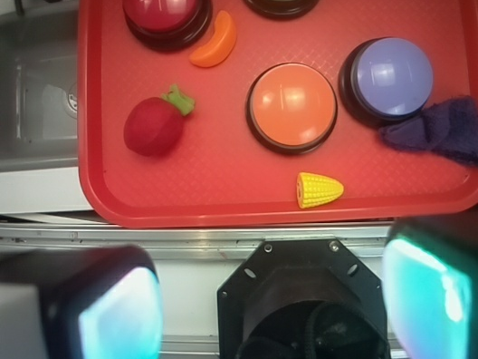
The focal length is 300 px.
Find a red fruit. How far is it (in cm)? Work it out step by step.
Pixel: (155, 126)
Opposite edges: (140, 154), (175, 85)
Size in the image = √((175 - 140)² + (154 - 85)²) = 77 px
Physical size ≈ 6.9 cm
Distance = focal length · physical size / size in the image = 300 · 6.9 / 77 = 26.9 cm
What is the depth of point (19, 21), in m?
0.298
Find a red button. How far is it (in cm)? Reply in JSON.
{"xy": [165, 3], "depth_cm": 26.0}
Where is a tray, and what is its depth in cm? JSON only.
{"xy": [272, 199], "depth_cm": 29.0}
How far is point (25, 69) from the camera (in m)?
0.297
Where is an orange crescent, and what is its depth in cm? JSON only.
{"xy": [218, 40], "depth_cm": 28.0}
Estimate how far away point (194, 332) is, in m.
0.289
